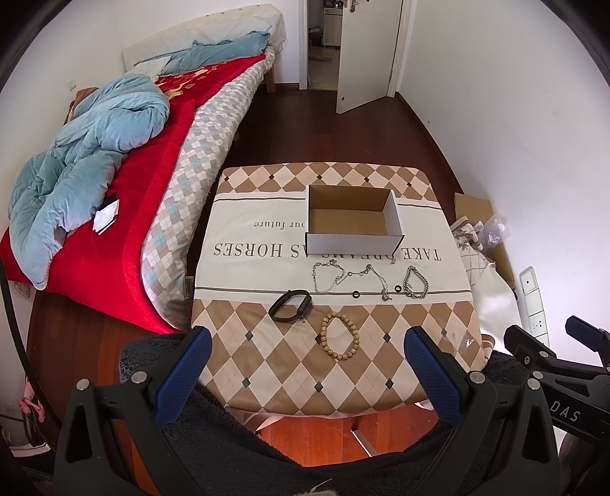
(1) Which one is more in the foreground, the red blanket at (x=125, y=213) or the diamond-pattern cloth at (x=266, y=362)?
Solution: The diamond-pattern cloth.
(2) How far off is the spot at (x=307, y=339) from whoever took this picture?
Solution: 15.0 inches.
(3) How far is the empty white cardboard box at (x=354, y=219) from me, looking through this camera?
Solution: 19.7 inches.
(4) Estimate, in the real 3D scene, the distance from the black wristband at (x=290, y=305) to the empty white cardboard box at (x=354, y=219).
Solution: 9.2 inches.
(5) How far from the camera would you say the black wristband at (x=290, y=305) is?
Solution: 16.2 inches.
